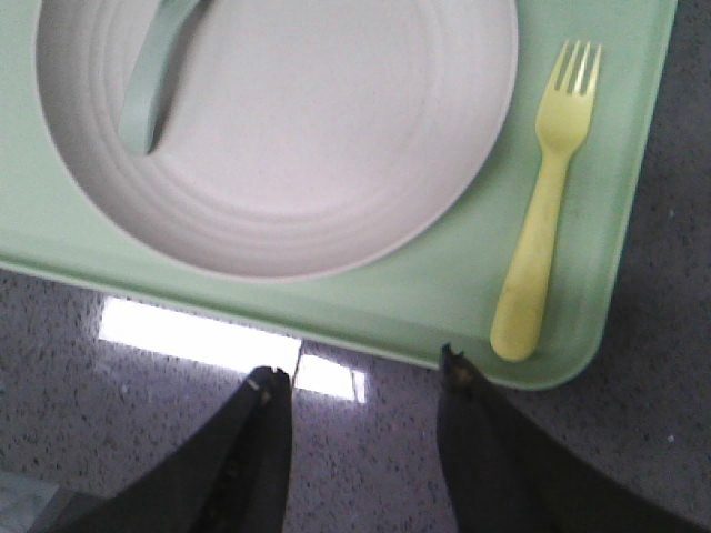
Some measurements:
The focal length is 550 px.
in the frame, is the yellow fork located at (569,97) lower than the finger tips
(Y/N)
N
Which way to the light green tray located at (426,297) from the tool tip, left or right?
right
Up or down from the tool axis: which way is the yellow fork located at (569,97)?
up
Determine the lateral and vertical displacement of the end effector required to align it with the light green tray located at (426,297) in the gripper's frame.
33 mm right; 46 mm down
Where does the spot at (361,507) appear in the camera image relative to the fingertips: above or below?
below
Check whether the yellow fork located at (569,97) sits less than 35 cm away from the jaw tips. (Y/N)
Y
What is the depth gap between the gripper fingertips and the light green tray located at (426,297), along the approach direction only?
153 mm
